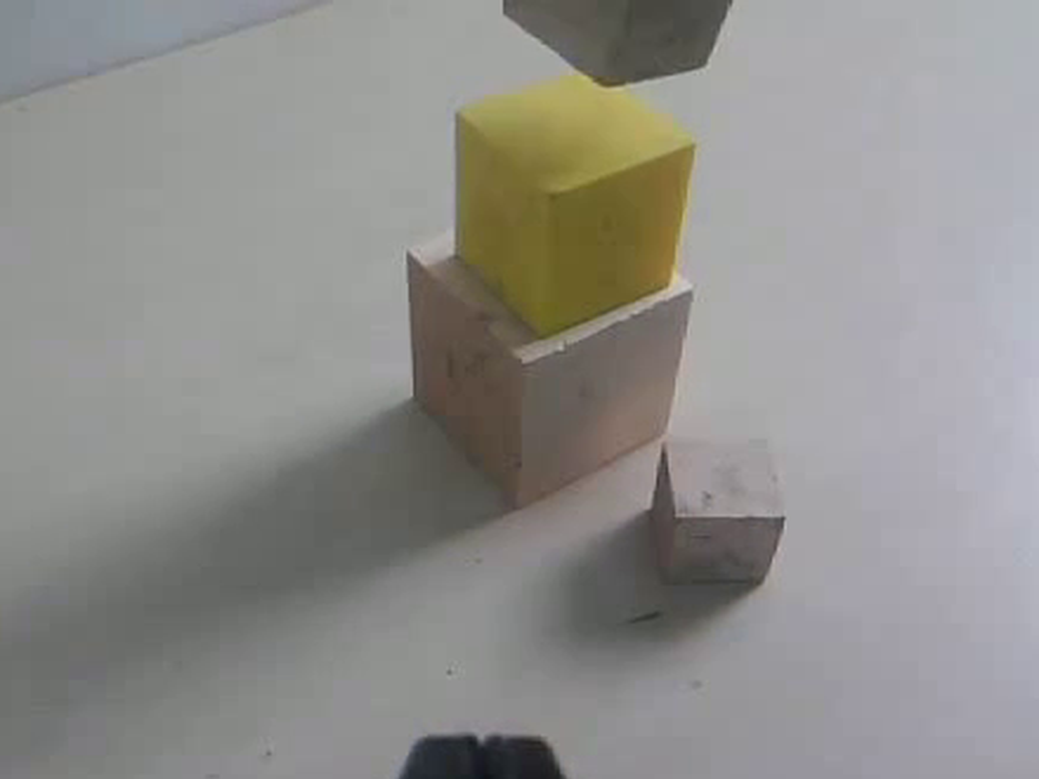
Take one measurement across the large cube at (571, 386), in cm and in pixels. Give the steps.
Real size ≈ 10.7 cm
Edges: (413, 356), (668, 405)
Size in pixels = sqrt((668 - 413)^2 + (405 - 356)^2) = 260 px
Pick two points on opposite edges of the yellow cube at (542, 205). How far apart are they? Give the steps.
Real size ≈ 8.0 cm
Edges: (459, 205), (685, 205)
Size in pixels = 685 - 459 = 226 px
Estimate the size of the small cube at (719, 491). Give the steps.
Real size ≈ 5.2 cm
Edges: (716, 580), (721, 444)
Size in pixels = sqrt((721 - 716)^2 + (580 - 444)^2) = 136 px
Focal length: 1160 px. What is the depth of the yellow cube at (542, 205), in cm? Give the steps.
Distance from the camera = focal length * real size / size in pixels = 1160 * 8.0 / 226 = 41.1 cm
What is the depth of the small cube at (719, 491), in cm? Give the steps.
Distance from the camera = focal length * real size / size in pixels = 1160 * 5.2 / 136 = 44.4 cm
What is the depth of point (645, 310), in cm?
43.2
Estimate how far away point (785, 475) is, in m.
0.485
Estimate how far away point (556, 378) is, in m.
0.426
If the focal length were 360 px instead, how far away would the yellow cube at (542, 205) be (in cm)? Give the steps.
Distance from the camera = focal length * real size / size in pixels = 360 * 8.0 / 226 = 12.7 cm
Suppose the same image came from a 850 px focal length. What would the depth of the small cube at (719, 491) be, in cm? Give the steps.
Distance from the camera = focal length * real size / size in pixels = 850 * 5.2 / 136 = 32.5 cm
